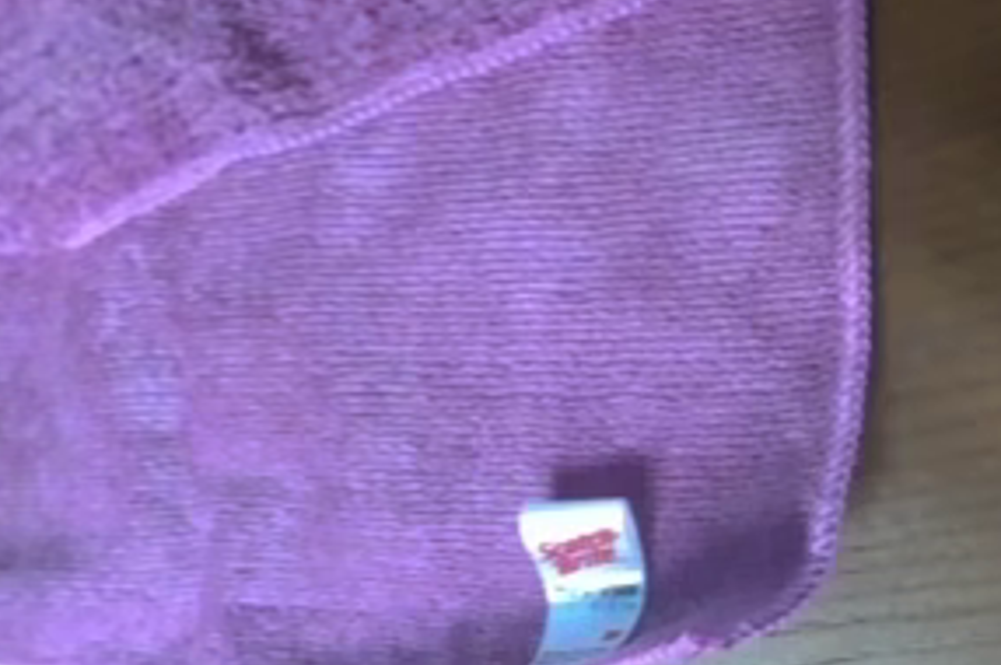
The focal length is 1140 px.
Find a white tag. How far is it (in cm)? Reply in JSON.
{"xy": [582, 533], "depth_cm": 21.3}
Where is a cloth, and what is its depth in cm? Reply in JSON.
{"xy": [271, 190], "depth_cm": 22.6}
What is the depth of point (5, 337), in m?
0.250
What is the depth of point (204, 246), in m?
0.232
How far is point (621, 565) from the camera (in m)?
0.211
